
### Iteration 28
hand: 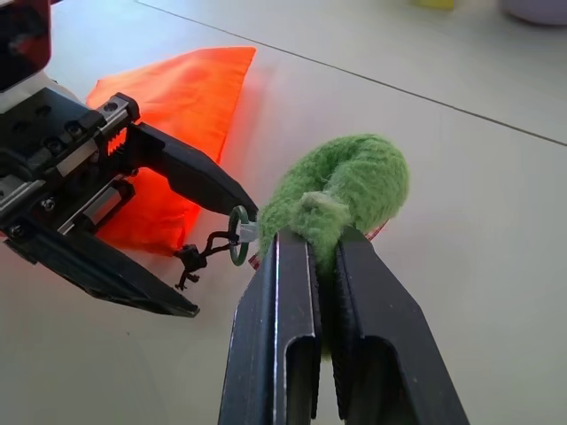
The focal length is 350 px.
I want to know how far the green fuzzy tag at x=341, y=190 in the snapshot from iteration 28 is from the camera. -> The camera is separated from the green fuzzy tag at x=341, y=190 in the snapshot from iteration 28 by 10.1 cm.
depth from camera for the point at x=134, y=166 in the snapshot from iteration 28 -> The distance between the camera and the point at x=134, y=166 in the snapshot from iteration 28 comes out to 17.6 cm.

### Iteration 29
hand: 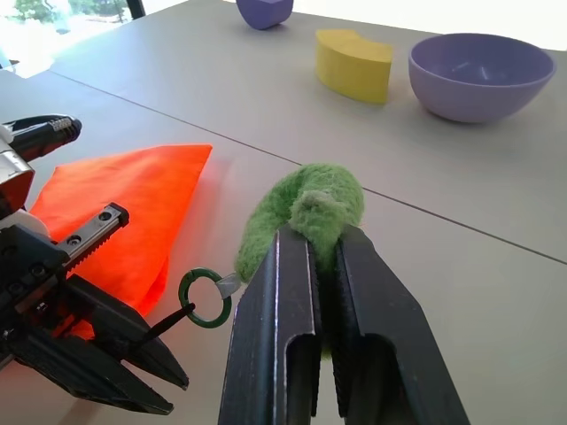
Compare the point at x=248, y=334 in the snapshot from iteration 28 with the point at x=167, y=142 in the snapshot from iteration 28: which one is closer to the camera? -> Measured from the camera, the closer of the point at x=248, y=334 in the snapshot from iteration 28 and the point at x=167, y=142 in the snapshot from iteration 28 is the point at x=248, y=334 in the snapshot from iteration 28.
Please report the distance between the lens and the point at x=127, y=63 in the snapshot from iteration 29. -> The distance between the camera and the point at x=127, y=63 in the snapshot from iteration 29 comes out to 55.1 cm.
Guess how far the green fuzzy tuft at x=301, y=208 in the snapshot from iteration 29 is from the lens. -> The z-distance from the camera to the green fuzzy tuft at x=301, y=208 in the snapshot from iteration 29 is 8.0 cm.
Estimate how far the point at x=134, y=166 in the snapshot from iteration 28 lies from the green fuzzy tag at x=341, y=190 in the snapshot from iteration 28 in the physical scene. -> Taking depth into account, the green fuzzy tag at x=341, y=190 in the snapshot from iteration 28 and the point at x=134, y=166 in the snapshot from iteration 28 are 11.9 cm apart.
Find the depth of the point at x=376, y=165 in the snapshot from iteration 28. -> Seen from the camera, the point at x=376, y=165 in the snapshot from iteration 28 lies at a depth of 10.5 cm.
